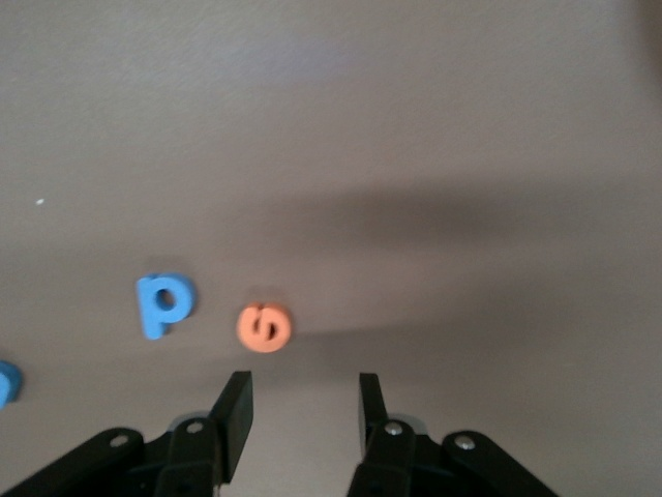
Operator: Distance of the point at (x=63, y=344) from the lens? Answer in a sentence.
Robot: I'd say 21.1 centimeters.
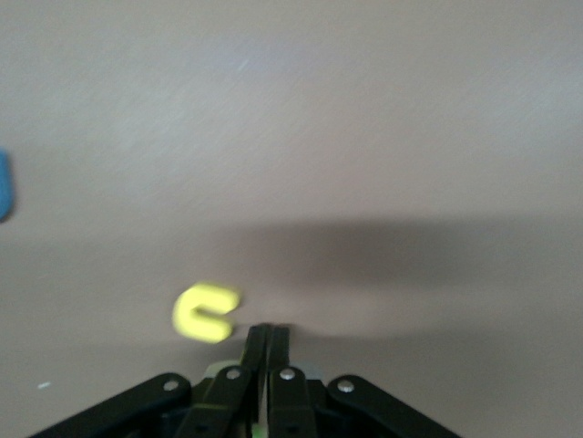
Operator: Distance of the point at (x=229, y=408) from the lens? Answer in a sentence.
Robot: I'd say 9.7 centimeters.
